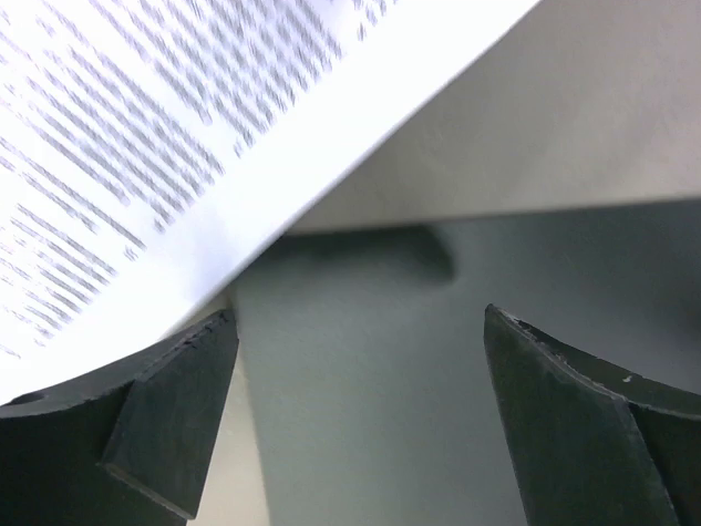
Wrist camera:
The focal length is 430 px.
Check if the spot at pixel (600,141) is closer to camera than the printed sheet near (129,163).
Nope
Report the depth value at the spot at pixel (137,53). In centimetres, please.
11.3 cm
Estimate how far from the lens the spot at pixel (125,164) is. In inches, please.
4.9 in
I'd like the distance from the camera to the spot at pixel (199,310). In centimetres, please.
14.9 cm
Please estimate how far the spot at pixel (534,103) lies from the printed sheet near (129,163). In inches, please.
5.1 in
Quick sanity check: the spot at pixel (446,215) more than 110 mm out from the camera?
Yep
